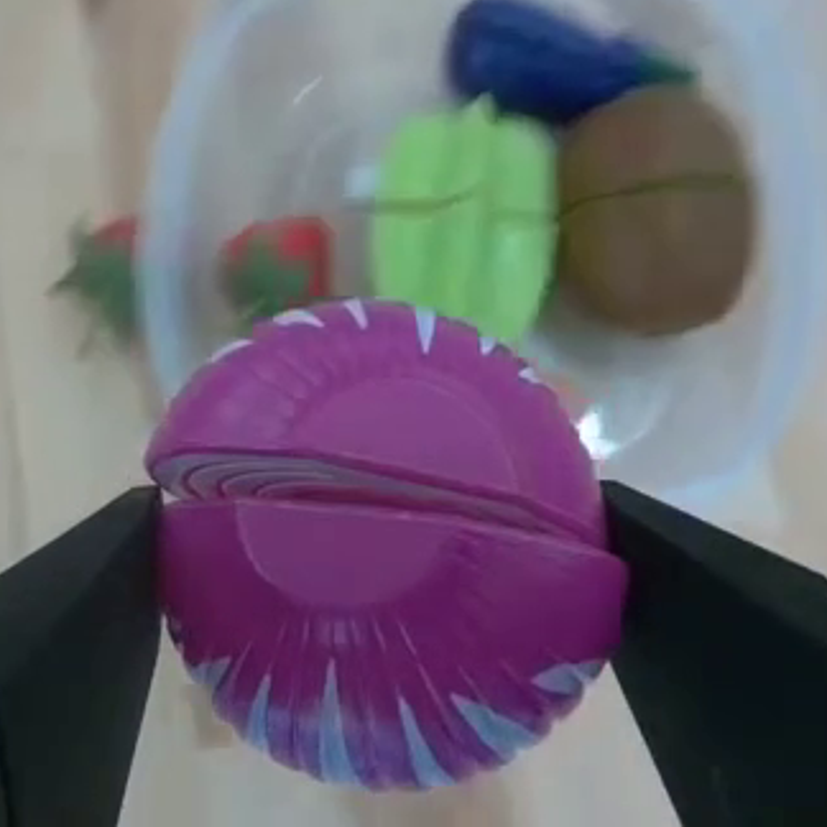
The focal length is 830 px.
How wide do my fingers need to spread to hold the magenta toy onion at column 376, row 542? Roughly 5.0 centimeters.
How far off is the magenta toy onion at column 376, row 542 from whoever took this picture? 8.4 centimeters or so.
